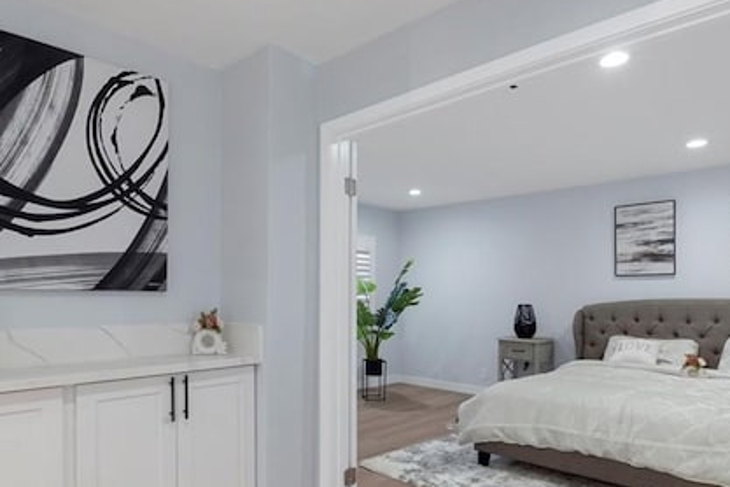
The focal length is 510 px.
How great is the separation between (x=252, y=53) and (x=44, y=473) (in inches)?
84.9

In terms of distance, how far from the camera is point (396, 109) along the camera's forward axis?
2455 millimetres

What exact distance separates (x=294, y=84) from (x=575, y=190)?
425 centimetres

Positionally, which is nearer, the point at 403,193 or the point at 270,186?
the point at 270,186

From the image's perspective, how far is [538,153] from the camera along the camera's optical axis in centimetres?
464

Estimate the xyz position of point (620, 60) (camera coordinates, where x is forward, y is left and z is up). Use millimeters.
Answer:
(2816, -1258, 900)

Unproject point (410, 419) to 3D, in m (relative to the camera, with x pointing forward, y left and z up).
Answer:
(4.98, -0.44, -1.76)

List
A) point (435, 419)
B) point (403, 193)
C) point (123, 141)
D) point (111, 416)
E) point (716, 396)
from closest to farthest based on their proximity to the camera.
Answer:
1. point (111, 416)
2. point (123, 141)
3. point (716, 396)
4. point (435, 419)
5. point (403, 193)

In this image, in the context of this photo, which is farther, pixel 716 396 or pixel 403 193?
pixel 403 193

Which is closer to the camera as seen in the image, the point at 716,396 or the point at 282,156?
the point at 282,156

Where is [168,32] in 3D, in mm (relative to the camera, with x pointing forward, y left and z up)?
(2449, 952, 1005)

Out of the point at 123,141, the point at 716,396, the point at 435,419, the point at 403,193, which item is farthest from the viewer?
the point at 403,193

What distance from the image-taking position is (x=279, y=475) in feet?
7.93

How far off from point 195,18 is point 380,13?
0.84m

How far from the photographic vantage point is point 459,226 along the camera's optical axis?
22.4ft

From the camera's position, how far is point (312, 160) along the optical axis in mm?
2755

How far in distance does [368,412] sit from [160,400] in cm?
351

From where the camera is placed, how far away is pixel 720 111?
3749 millimetres

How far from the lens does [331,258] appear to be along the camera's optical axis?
268cm

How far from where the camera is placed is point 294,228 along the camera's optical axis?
8.58ft

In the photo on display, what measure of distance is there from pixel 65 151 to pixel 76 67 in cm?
39

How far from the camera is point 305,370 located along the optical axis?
261cm

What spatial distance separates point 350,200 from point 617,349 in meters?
3.57
